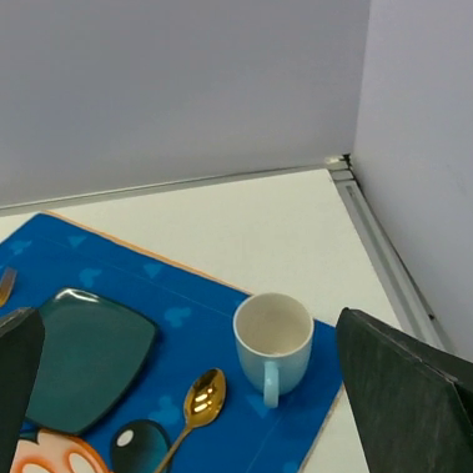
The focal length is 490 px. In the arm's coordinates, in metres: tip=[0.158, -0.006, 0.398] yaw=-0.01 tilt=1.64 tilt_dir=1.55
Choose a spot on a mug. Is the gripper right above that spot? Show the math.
Mug: at (273, 327)
Going straight down, the gripper lands: below the image
Offset right in the image ≈ 0.051 m
Offset up in the image ≈ 0.241 m
Image right, in the arm's axes = (cos(yaw), sin(yaw)) = (cos(-0.01), sin(-0.01)) = (1.000, -0.010)
Image up, in the arm's axes = (-sin(yaw), cos(yaw)) = (0.010, 1.000)
Move = offset right × image right + offset up × image up = 0.051 × (1.000, -0.010) + 0.241 × (0.010, 1.000) = (0.053, 0.240) m
Target = tip + move = (0.158, -0.006) + (0.053, 0.240) = (0.211, 0.234) m
Length of the move = √(0.053² + 0.240²) = 0.246 m
Lined up (within 0.02 m)? 0.246 ≥ 0.02, so no
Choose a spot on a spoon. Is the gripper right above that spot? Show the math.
Spoon: at (205, 398)
Going straight down, the gripper lands: below the image
Offset right in the image ≈ -0.033 m
Offset up in the image ≈ 0.179 m
Image right, in the arm's axes = (cos(yaw), sin(yaw)) = (cos(-0.01), sin(-0.01)) = (1.000, -0.010)
Image up, in the arm's axes = (-sin(yaw), cos(yaw)) = (0.010, 1.000)
Move = offset right × image right + offset up × image up = -0.033 × (1.000, -0.010) + 0.179 × (0.010, 1.000) = (-0.031, 0.179) m
Target = tip + move = (0.158, -0.006) + (-0.031, 0.179) = (0.127, 0.173) m
Length of the move = √((-0.031)² + 0.179²) = 0.182 m
Lined up (within 0.02 m)? 0.182 ≥ 0.02, so no
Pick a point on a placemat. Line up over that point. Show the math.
Placemat: at (235, 468)
Going straight down, the gripper lands: below the image
Offset right in the image ≈ -0.005 m
Offset up in the image ≈ 0.105 m
Image right, in the arm's axes = (cos(yaw), sin(yaw)) = (cos(-0.01), sin(-0.01)) = (1.000, -0.010)
Image up, in the arm's axes = (-sin(yaw), cos(yaw)) = (0.010, 1.000)
Move = offset right × image right + offset up × image up = -0.005 × (1.000, -0.010) + 0.105 × (0.010, 1.000) = (-0.004, 0.105) m
Target = tip + move = (0.158, -0.006) + (-0.004, 0.105) = (0.154, 0.099) m
Length of the move = √((-0.004)² + 0.105²) = 0.105 m
Already lined up (within 0.02 m)? 0.105 ≥ 0.02, so no
